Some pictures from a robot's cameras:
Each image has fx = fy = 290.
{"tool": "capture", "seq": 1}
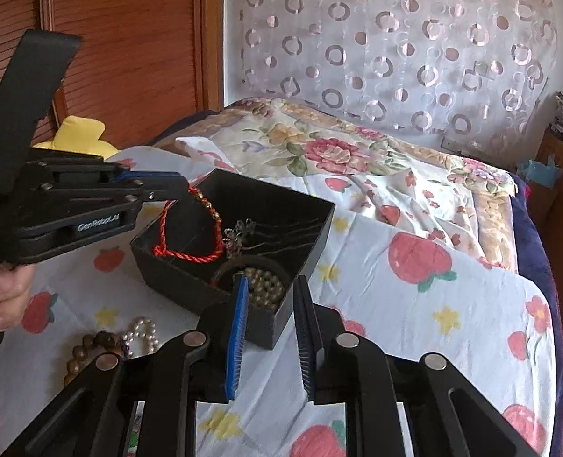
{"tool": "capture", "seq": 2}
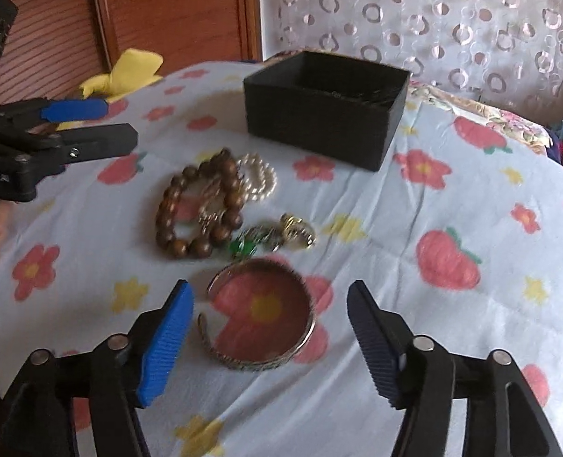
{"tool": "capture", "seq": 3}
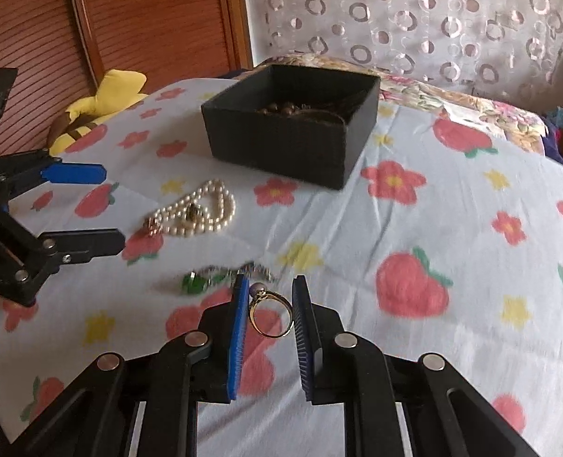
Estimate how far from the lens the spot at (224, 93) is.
23.9 cm
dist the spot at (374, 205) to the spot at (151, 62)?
102.5 cm
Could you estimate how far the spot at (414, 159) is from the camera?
24.3 cm
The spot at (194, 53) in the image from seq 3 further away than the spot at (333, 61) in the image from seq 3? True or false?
False
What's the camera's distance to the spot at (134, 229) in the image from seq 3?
20.8 cm
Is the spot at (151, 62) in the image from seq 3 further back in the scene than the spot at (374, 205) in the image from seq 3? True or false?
True
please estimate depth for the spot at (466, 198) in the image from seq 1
87.6 cm
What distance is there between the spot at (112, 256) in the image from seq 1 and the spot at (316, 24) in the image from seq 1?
198.3 cm
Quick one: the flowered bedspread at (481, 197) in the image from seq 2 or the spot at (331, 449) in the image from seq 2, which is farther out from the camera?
The flowered bedspread at (481, 197) in the image from seq 2
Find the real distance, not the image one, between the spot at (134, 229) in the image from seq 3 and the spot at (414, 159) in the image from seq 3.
25.2 cm
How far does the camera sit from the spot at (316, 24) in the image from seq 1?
158.9 cm
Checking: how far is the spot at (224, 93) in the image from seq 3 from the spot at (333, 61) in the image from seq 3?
126.3 cm
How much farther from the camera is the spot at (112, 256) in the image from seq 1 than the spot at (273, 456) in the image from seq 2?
16.7 cm
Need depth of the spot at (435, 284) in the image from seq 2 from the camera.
15.1 cm
